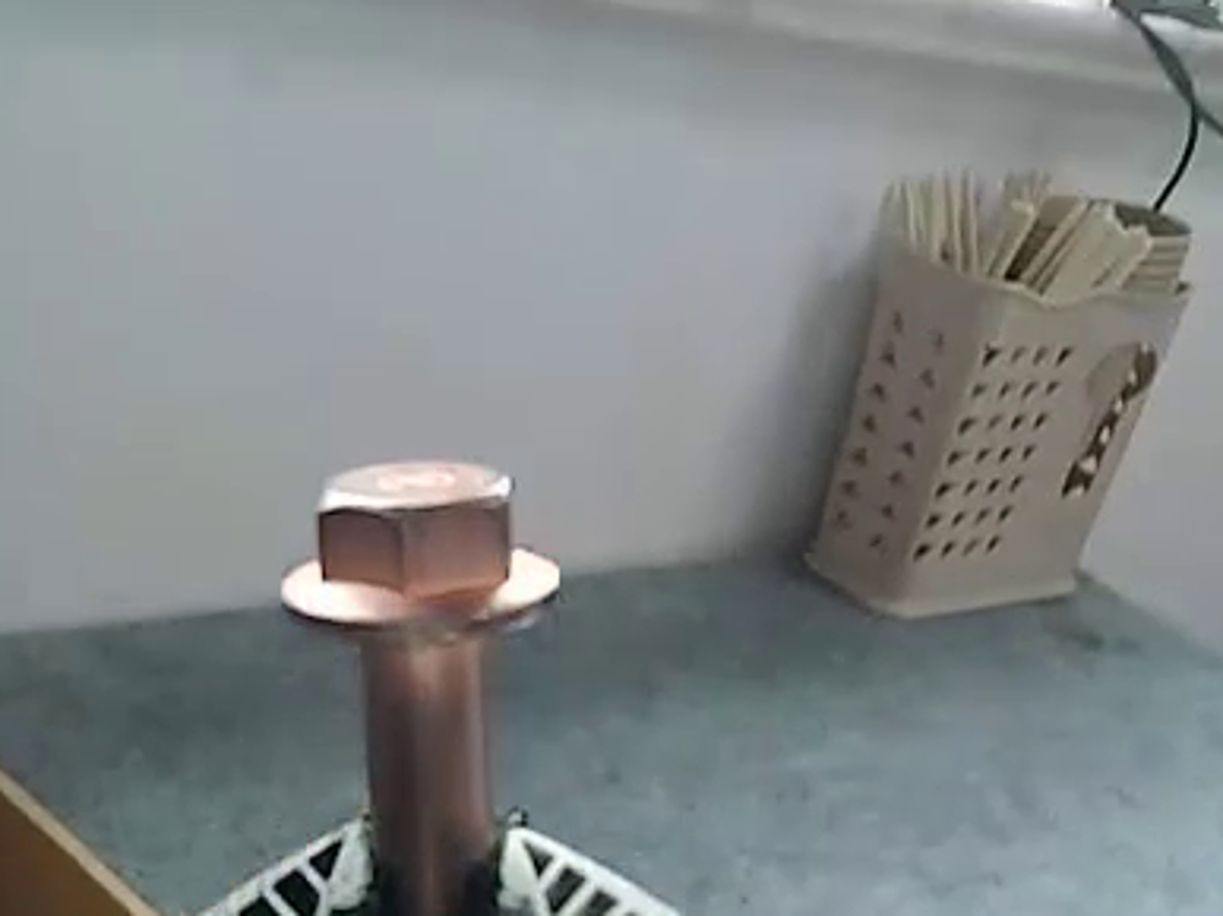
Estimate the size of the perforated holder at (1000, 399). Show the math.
Real span ~ 16.2 cm
Opposite edges: (951, 612), (1030, 293)
Apparent span = sqrt((1030 - 951)**2 + (612 - 293)**2) = 329 px
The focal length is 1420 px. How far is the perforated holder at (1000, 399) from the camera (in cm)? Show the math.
Distance = focal length * real span / apparent span = 1420 * 16.2 / 329 = 69.9 cm
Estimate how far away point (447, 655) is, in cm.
11.4
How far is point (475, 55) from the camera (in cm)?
50.8
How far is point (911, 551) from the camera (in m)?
0.684
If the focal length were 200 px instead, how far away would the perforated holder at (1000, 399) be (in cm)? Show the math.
Distance = focal length * real span / apparent span = 200 * 16.2 / 329 = 9.8 cm
